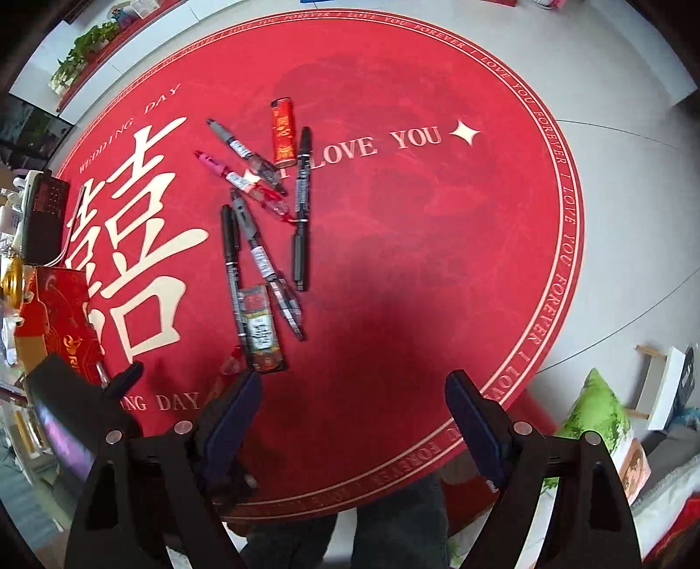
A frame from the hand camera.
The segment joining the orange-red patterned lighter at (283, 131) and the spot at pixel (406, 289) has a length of 16.9 cm.
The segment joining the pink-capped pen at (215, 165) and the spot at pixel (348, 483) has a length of 31.2 cm.
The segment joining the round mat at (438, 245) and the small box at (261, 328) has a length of 14.8 cm.
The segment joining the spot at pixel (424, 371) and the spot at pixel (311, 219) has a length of 14.6 cm.
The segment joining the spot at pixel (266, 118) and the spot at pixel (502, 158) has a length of 22.1 cm.
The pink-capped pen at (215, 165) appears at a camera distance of 20.5 cm.
